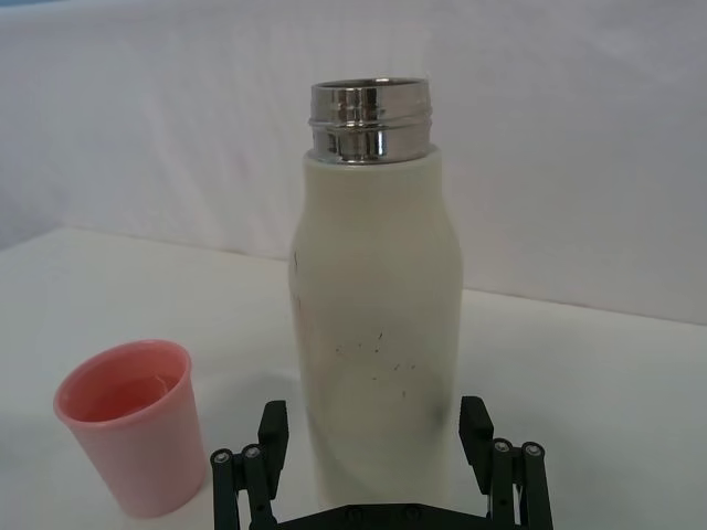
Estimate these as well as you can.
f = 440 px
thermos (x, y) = (376, 319)
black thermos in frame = 0
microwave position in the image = not found
